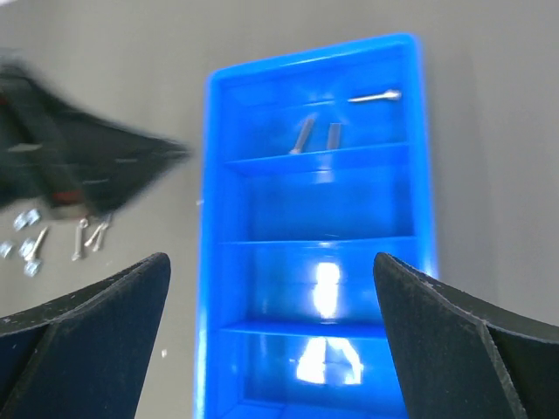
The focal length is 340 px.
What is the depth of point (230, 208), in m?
0.354
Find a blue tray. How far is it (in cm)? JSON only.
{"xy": [298, 224], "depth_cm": 37.4}
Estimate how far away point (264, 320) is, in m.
0.364
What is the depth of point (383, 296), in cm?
13.6
